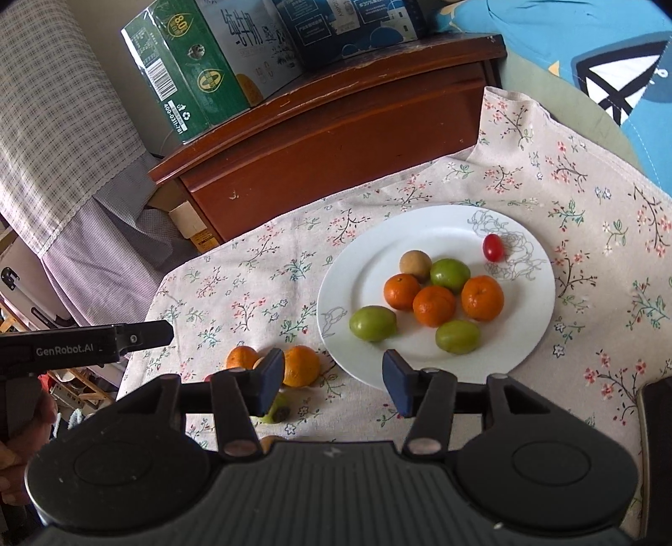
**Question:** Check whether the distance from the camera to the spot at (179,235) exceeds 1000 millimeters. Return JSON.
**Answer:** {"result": false}

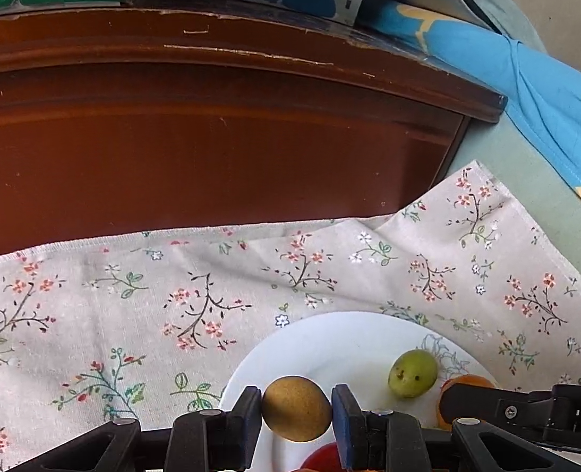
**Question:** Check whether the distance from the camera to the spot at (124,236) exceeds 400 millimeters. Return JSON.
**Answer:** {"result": false}

